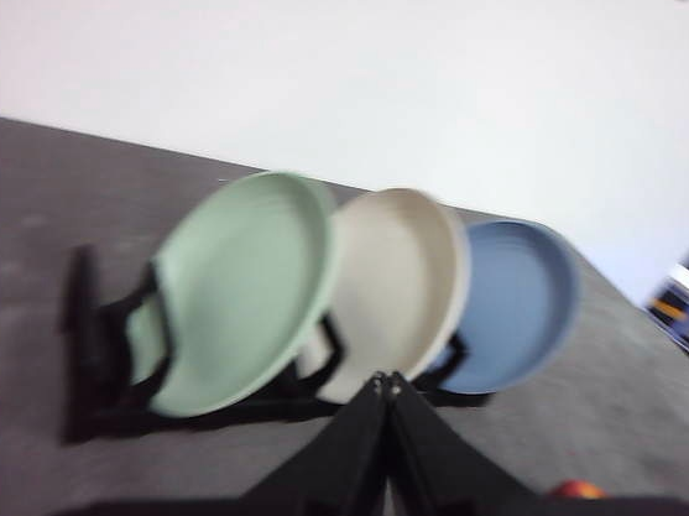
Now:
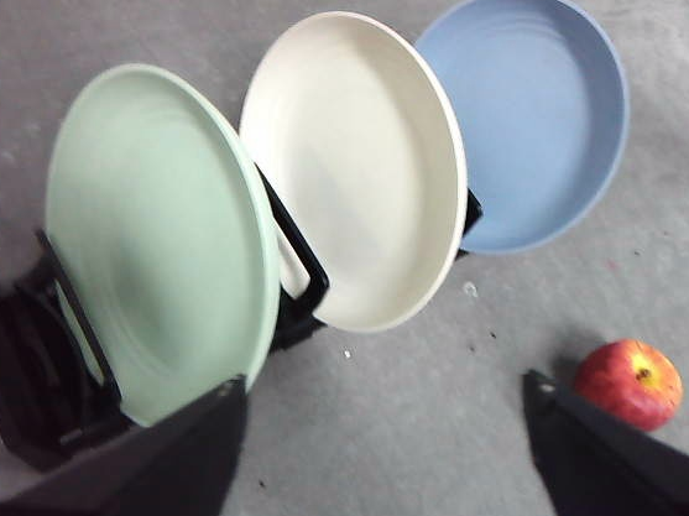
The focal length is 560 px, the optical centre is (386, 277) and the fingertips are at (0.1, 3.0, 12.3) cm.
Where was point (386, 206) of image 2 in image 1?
[399, 315]
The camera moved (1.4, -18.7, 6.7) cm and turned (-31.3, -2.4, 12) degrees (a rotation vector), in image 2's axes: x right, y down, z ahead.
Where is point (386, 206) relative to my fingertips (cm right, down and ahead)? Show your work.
In image 1: (399, 315)
Lens distortion: small
Without the rotation = (399, 315) rotated by (31.3, 2.4, -12) degrees = (399, -18)
Shift in y = -18 - 206 = -224 px
Pixels from centre = -18 - 277 = -295 px
Depth = (focal length × move down - pixels from centre × move ahead) / shift = (560 × (-18.7) - (-295) × 6.7) / (-224) = (-10472 - (-1976.5)) / (-224) = -8495.5 / (-224) = 37.9 cm
Right of the camera = (x - centre x) × depth / focal length = (386 - 386) × 37.9 / 560 = 0.0 cm
Down from the camera = (y - centre y) × depth / focal length = (206 - 277) × 37.9 / 560 = -4.8 cm
From the fingertips = (right, down, depth) - fingertips = (0.0, -4.8, 37.9) - (0.1, 3.0, 12.3) = (-0.1, -7.8, 25.6) cm
Between the fingers? no
